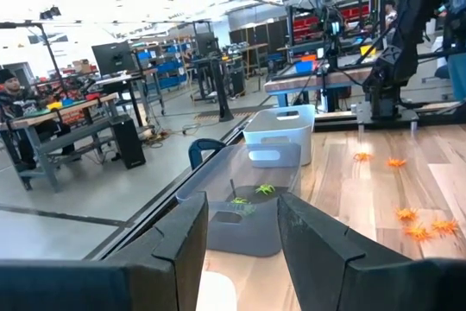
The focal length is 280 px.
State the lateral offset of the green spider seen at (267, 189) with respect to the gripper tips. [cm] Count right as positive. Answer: 7.0
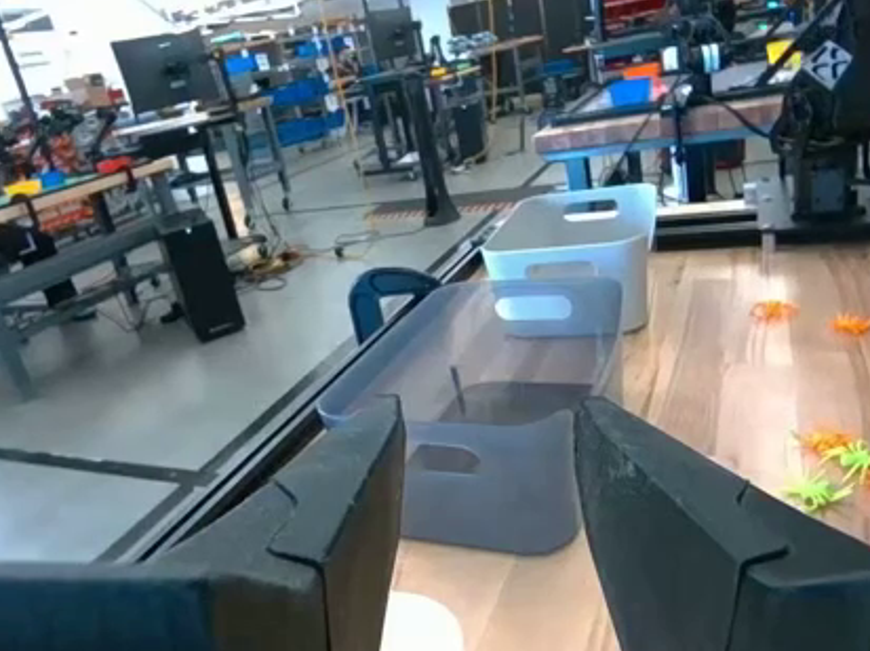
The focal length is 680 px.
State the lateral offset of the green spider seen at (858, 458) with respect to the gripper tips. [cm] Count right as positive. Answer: 21.8
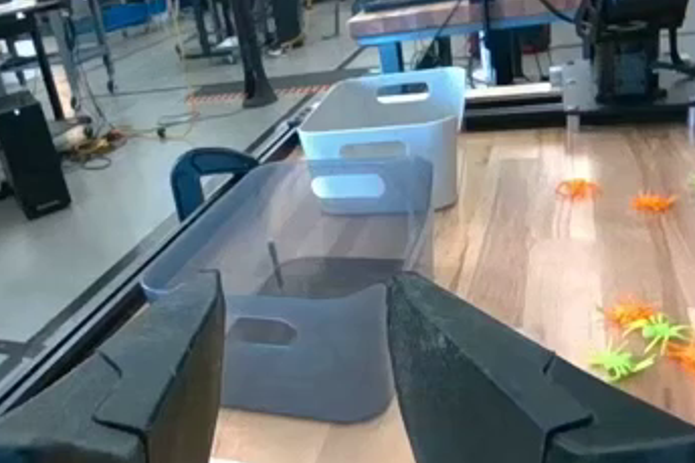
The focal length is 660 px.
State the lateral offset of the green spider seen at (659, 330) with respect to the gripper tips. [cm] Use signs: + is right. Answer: 21.8
